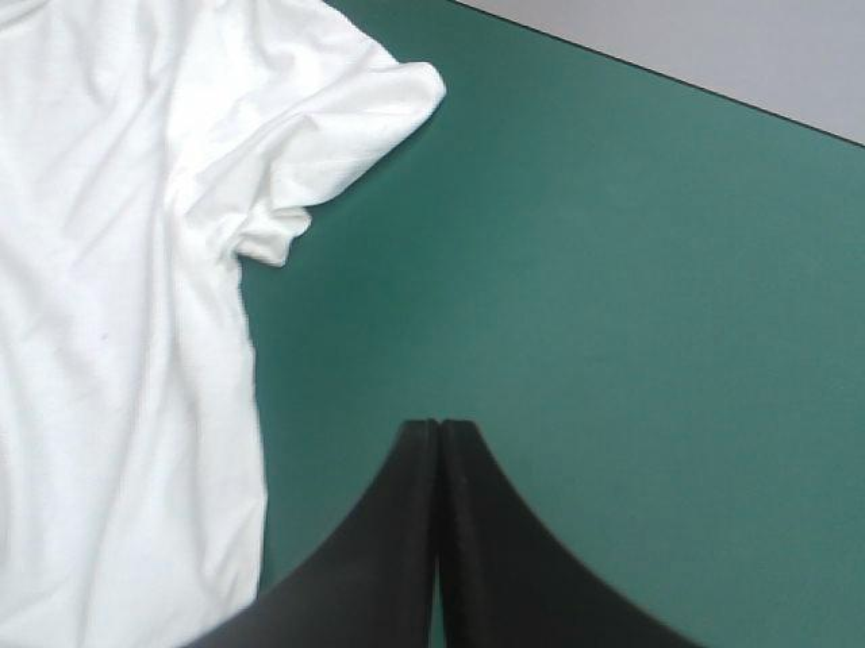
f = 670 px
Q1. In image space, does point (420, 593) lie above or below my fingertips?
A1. below

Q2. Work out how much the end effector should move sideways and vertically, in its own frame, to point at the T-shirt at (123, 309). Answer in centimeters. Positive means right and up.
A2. (-16.7, -6.3)

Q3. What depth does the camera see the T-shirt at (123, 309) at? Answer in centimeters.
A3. 36.1

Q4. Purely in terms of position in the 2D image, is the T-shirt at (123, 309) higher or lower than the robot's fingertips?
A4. higher

